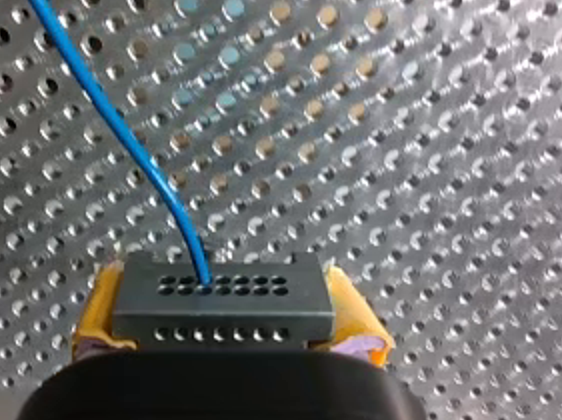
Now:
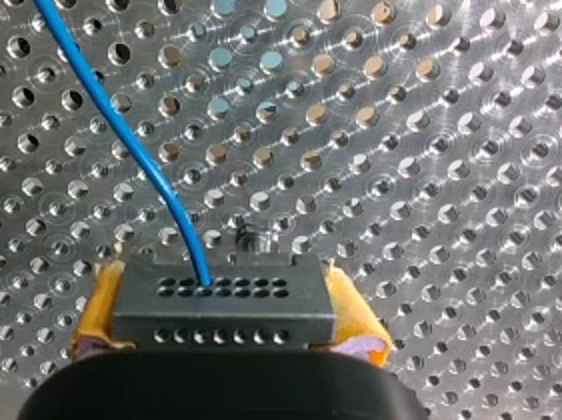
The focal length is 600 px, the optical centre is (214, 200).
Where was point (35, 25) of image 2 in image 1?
[18, 63]
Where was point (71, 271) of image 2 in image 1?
[46, 281]
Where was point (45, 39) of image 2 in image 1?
[27, 76]
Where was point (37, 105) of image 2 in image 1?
[18, 133]
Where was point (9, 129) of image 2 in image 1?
out of view
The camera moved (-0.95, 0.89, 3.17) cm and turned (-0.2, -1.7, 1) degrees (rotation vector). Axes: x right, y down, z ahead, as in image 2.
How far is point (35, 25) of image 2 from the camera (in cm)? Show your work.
Same point in image 1: (18, 63)
Lens distortion: small
Without the rotation = (18, 63) rotated by (0.2, 1.7, -1) degrees = (35, 65)
Parallax in y = 65 - 25 = 40 px
Pixels from centre = 65 - 200 = -135 px
Depth = (focal length * move down - pixels from centre * move ahead) / parallax = (600 * 0.89 - (-135) * 3.17) / 40 = (534 - (-427.95)) / 40 = 961.95 / 40 = 24.0 cm
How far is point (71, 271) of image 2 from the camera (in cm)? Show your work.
Same point in image 1: (46, 281)
Lens distortion: small
Without the rotation = (46, 281) rotated by (0.2, 1.7, -1) degrees = (67, 281)
Parallax in y = 281 - 271 = 10 px
Pixels from centre = 281 - 200 = 81 px
Depth = (focal length * move down - pixels from centre * move ahead) / parallax = (600 * 0.89 - 81 * 3.17) / 10 = (534 - 256.77) / 10 = 277.23 / 10 = 27.7 cm
